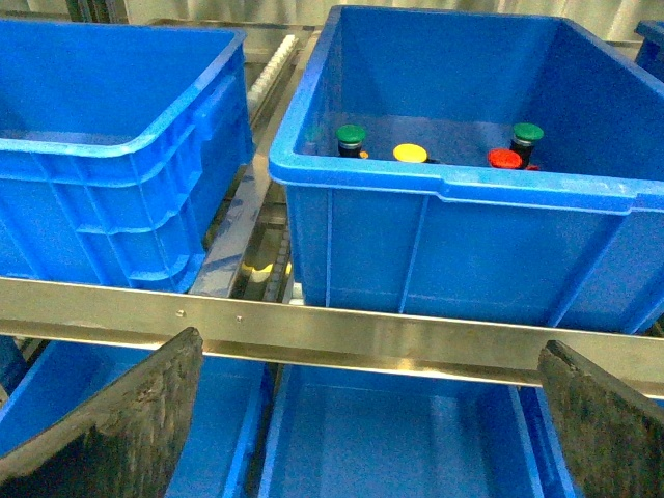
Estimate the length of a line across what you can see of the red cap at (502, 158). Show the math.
Physical size ≈ 4.3 cm
Edges: (488, 158), (520, 158)
Apparent size = 520 - 488 = 32 px
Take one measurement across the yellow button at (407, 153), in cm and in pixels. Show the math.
Physical size ≈ 4.5 cm
Edges: (393, 153), (426, 153)
Apparent size = 426 - 393 = 33 px
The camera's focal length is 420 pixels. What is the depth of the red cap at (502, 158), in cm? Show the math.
Distance from the camera = focal length × physical size / apparent size = 420 × 4.3 / 32 = 56.4 cm
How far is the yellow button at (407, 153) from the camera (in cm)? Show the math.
Distance from the camera = focal length × physical size / apparent size = 420 × 4.5 / 33 = 57.3 cm
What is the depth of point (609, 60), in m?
0.487
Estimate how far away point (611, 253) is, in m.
0.315
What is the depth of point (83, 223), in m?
0.353
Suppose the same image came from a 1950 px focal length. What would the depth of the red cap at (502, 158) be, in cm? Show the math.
Distance from the camera = focal length × physical size / apparent size = 1950 × 4.3 / 32 = 262.0 cm
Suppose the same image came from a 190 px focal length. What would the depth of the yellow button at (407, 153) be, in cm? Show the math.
Distance from the camera = focal length × physical size / apparent size = 190 × 4.5 / 33 = 25.9 cm
